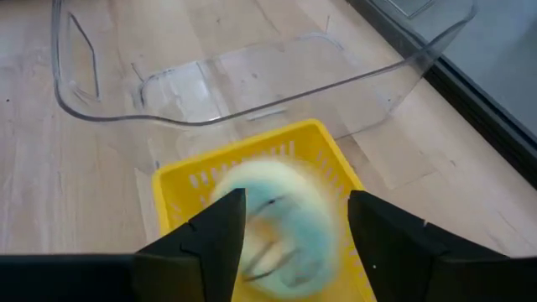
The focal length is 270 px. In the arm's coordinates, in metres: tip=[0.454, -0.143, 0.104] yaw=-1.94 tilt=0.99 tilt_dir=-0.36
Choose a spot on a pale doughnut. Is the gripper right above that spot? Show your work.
Pale doughnut: at (277, 220)
Spot straight below the gripper: (291, 231)
Error right in the image ≈ -0.007 m
Error up in the image ≈ 0.005 m
Image right, in the arm's axes = (cos(yaw), sin(yaw)) = (cos(-1.94), sin(-1.94)) = (-0.361, -0.933)
Image up, in the arm's axes = (-sin(yaw), cos(yaw)) = (0.933, -0.361)
Move = error right × image right + error up × image up = -0.007 × (-0.361, -0.933) + 0.005 × (0.933, -0.361) = (0.007, 0.005) m
Goal = tip + move = (0.454, -0.143) + (0.007, 0.005) = (0.461, -0.138) m
Length of the move = √(0.007² + 0.005²) = 0.009 m
Lined up (within 0.02 m)? 0.009 < 0.02, so yes
